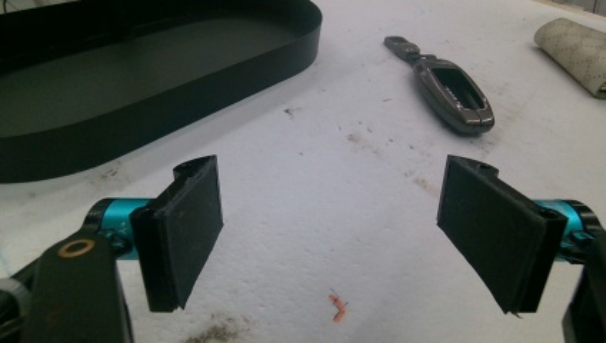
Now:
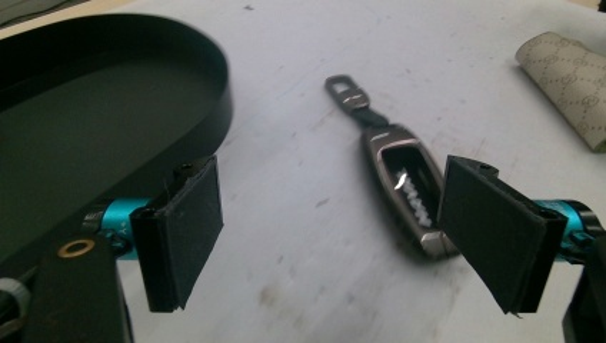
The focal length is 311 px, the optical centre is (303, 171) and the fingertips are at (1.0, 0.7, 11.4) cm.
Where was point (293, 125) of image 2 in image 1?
[362, 60]
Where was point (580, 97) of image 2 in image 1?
[585, 57]
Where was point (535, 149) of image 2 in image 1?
[547, 91]
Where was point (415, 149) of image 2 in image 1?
[458, 70]
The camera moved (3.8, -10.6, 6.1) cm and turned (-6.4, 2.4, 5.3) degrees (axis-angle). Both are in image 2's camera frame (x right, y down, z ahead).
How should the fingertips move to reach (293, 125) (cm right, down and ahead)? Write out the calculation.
In image 1: (362, 60)
Lens distortion: small
With the camera's turn undone = (362, 60) rotated by (6.4, -2.4, -5.3) degrees = (339, 15)
Disparity in y = 15 - 125 = -110 px
Pixels from centre = 15 - 171 = -156 px
Depth = (focal length · move down - pixels from centre · move ahead) / disparity = (311 · (-10.6) - (-156) · 6.1) / (-110) = (-3296.6 - (-951.6)) / (-110) = -2345 / (-110) = 21.3 cm
Right of the camera = (x - centre x) · depth / focal length = (293 - 303) · 21.3 / 311 = -0.7 cm
Down from the camera = (y - centre y) · depth / focal length = (125 - 171) · 21.3 / 311 = -3.2 cm
From the fingertips = (right, down, depth) - fingertips = (-0.7, -3.2, 21.3) - (1.0, 0.7, 11.4) = (-1.7, -3.9, 9.9) cm
If I closed now, would that point be between the fingertips? no
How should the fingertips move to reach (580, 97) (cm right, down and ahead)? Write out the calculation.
In image 1: (585, 57)
Lens distortion: small
With the camera's turn undone = (585, 57) rotated by (6.4, -2.4, -5.3) degrees = (563, -5)
Disparity in y = -5 - 97 = -102 px
Pixels from centre = -5 - 171 = -176 px
Depth = (focal length · move down - pixels from centre · move ahead) / disparity = (311 · (-10.6) - (-176) · 6.1) / (-102) = (-3296.6 - (-1073.6)) / (-102) = -2223 / (-102) = 21.8 cm
Right of the camera ≈ 19.7 cm
Down from the camera ≈ -5.3 cm
From the fingertips = (right, down, depth) - fingertips = (19.7, -5.3, 21.8) - (1.0, 0.7, 11.4) = (18.7, -6.0, 10.4) cm
If I closed now, would that point be between the fingertips? no
